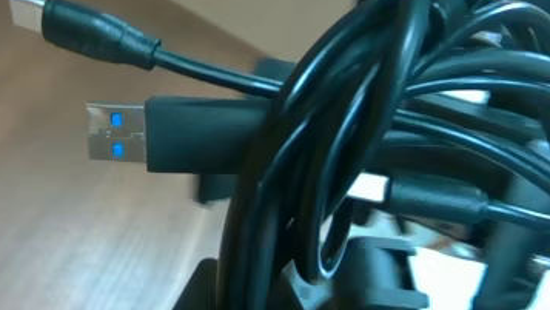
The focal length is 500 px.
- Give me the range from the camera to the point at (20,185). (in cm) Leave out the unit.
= 48.1
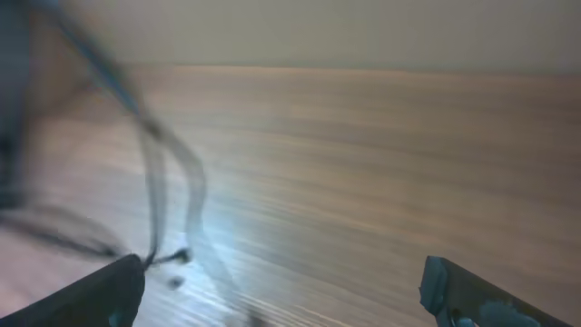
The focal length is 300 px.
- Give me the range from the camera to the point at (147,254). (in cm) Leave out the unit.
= 43.2
